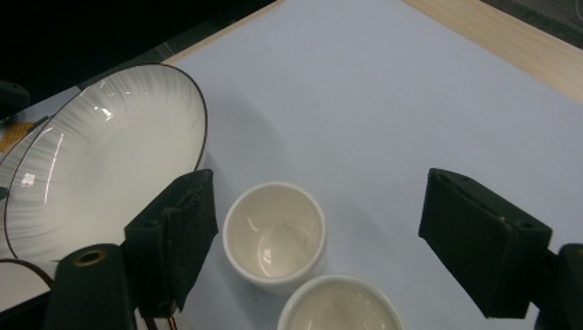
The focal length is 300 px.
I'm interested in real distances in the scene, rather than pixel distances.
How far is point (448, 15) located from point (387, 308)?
36.3 cm

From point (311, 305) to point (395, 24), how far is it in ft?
1.06

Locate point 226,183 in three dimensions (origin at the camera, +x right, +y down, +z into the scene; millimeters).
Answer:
(-59, 17, 273)

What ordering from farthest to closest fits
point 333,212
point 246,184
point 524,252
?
1. point 246,184
2. point 333,212
3. point 524,252

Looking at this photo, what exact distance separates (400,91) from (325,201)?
0.14 meters

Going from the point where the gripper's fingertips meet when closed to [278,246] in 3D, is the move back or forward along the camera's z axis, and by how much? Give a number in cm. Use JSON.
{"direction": "forward", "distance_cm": 12.0}

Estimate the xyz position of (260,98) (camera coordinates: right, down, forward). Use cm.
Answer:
(-3.2, -7.1, 31.8)

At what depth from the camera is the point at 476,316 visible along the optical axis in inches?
7.84

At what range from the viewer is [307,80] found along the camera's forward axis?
0.32 m

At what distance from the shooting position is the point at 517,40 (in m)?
0.33

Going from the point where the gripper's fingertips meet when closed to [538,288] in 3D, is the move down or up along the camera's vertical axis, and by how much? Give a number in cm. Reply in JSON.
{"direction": "down", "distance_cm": 2.1}

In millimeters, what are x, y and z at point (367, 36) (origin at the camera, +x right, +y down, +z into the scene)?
(89, -149, 345)

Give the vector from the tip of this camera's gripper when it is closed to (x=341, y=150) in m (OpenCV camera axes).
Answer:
(0.038, -0.020, 0.162)

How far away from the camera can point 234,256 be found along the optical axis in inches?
6.79

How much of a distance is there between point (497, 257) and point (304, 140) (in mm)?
224

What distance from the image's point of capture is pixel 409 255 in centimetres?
22.3

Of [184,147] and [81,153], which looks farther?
[81,153]

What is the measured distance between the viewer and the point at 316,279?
0.16 metres

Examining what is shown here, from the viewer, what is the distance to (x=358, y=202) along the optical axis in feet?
0.82

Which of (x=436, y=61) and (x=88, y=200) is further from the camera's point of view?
(x=436, y=61)

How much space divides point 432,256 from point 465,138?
11.4 centimetres

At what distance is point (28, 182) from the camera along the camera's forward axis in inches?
10.52

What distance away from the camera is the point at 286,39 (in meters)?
0.36

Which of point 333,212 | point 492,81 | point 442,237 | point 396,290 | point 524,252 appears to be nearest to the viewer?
point 524,252

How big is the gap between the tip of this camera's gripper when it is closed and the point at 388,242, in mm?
145

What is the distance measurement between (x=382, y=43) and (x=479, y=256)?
313 millimetres
